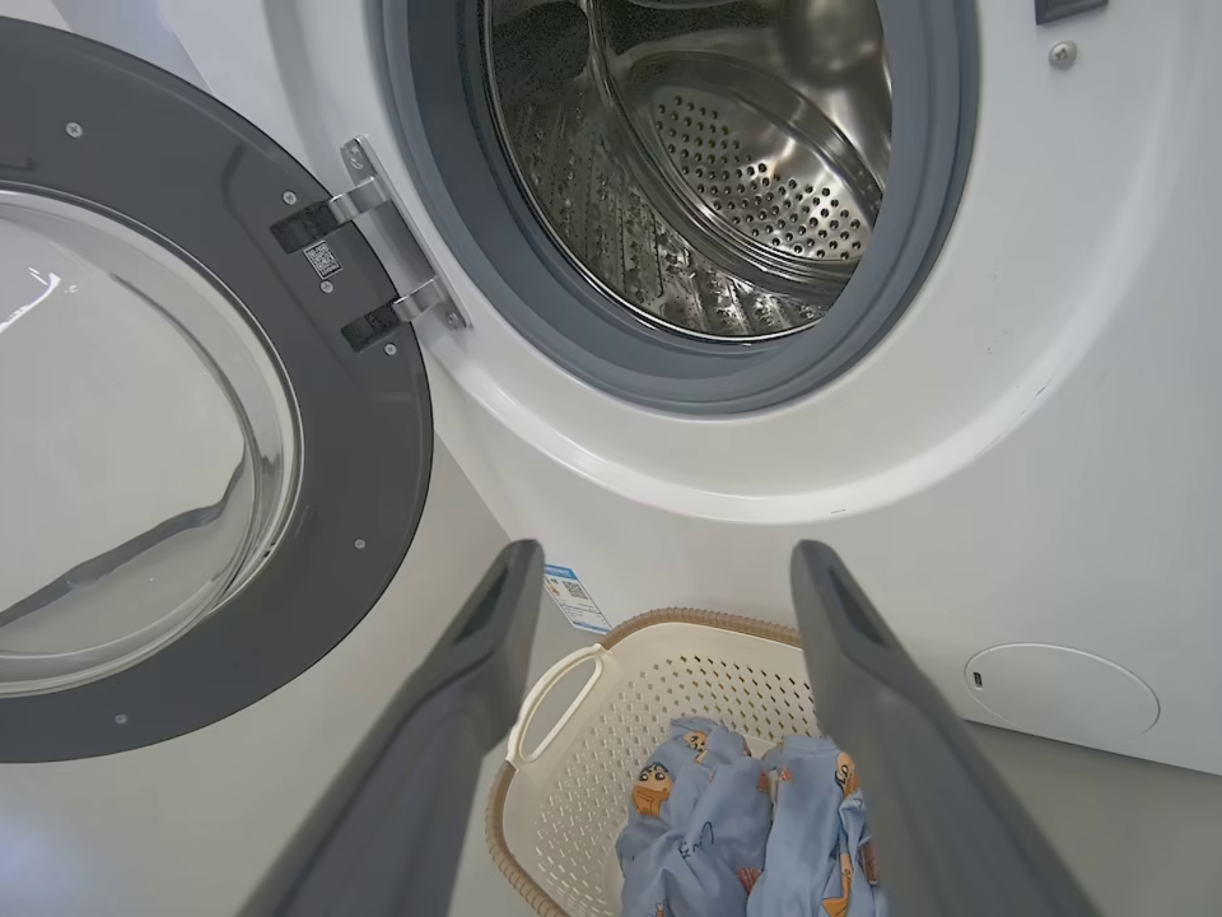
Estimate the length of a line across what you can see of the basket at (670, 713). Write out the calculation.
Real size ≈ 22.5 cm
Edge pixels: (498, 866), (772, 624)
Size in the image = √((772 - 498)² + (866 - 624)²) = 366 px
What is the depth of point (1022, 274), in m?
0.24
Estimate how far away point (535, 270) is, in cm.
40.4
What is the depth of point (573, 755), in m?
0.45
